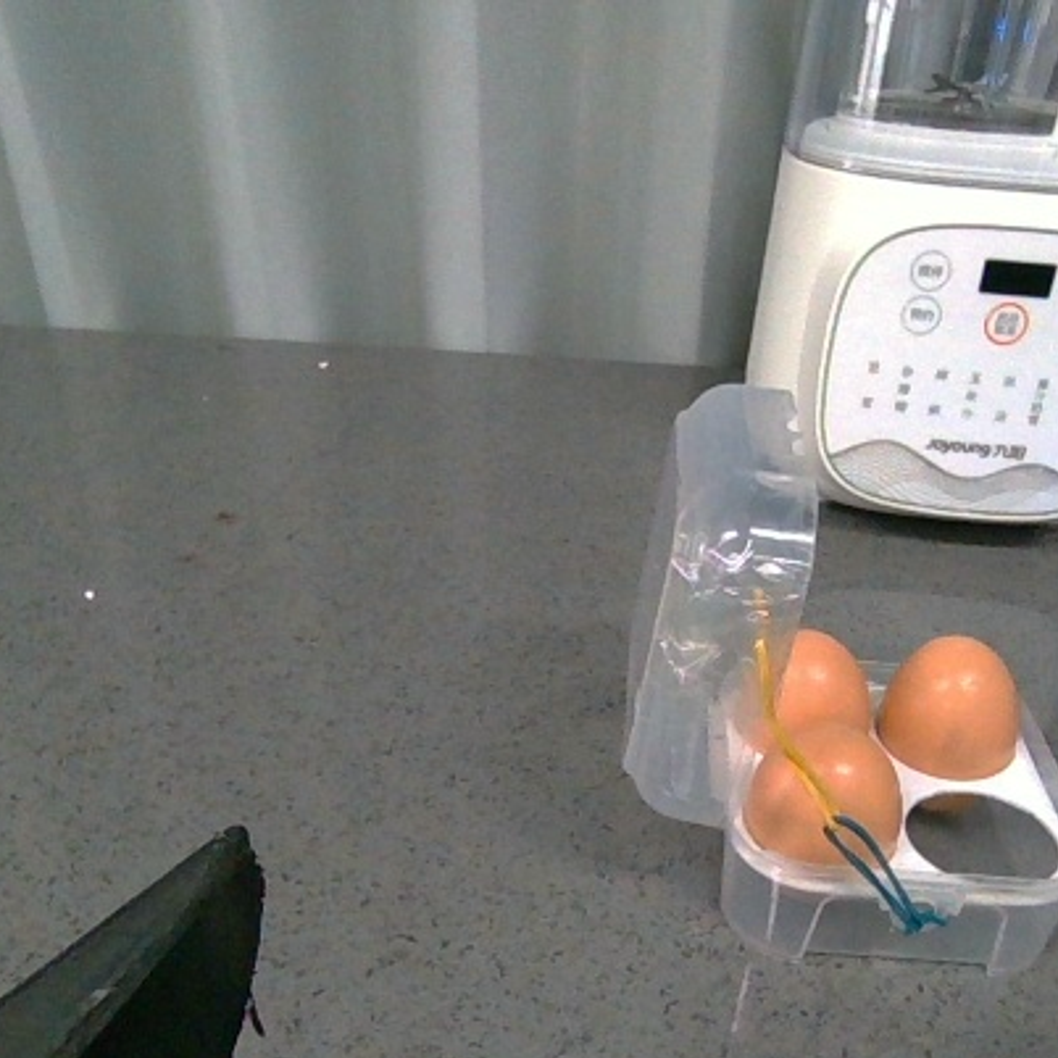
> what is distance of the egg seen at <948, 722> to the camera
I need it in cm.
The depth of the egg seen at <948, 722> is 31.0 cm.
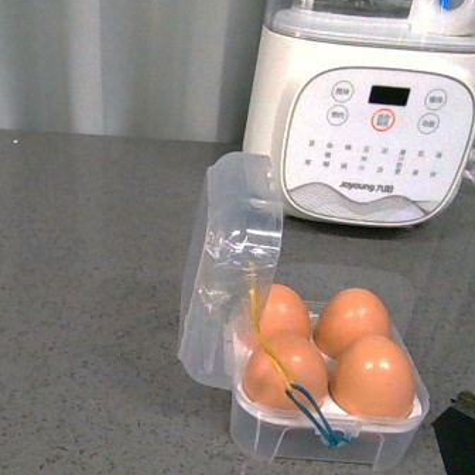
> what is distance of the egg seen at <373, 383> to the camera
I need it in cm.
The depth of the egg seen at <373, 383> is 27.4 cm.
